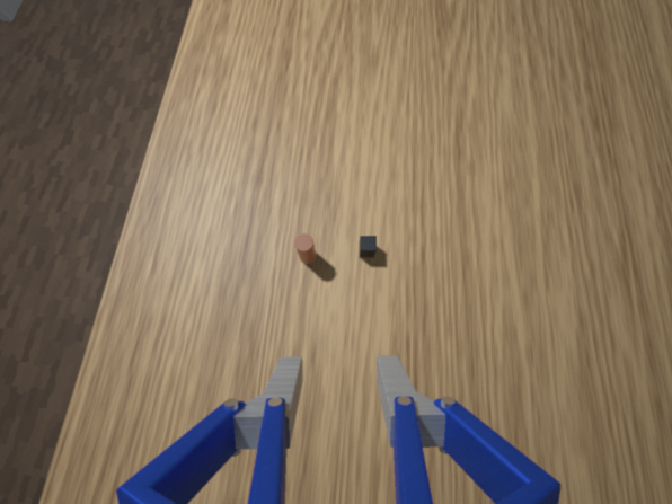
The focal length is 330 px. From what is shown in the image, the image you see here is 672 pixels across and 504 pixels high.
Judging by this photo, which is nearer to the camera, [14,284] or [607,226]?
[607,226]

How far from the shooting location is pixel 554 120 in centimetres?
51.2

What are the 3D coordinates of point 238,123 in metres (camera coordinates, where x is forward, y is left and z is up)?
(0.514, 0.149, 0.196)

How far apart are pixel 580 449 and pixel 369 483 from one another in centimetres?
24.3

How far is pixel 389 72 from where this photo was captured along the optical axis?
0.54 meters

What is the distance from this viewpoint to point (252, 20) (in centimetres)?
58.3

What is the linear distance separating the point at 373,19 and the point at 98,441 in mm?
732

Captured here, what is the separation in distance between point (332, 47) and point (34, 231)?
48.70 inches

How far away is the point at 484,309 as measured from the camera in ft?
1.37

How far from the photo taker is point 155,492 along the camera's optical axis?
0.262 feet

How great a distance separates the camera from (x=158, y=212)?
1.529 ft

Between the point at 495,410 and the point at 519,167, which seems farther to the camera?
the point at 519,167

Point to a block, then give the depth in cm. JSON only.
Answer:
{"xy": [368, 246], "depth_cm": 41.5}

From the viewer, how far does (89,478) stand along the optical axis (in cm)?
36.2

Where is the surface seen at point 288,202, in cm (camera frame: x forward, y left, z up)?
(46.9, 6.7, 7.0)

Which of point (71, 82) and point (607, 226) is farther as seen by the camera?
point (71, 82)

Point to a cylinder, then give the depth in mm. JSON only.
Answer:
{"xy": [306, 248], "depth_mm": 391}

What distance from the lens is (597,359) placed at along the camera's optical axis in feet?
1.30

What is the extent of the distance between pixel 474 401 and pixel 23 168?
65.15 inches
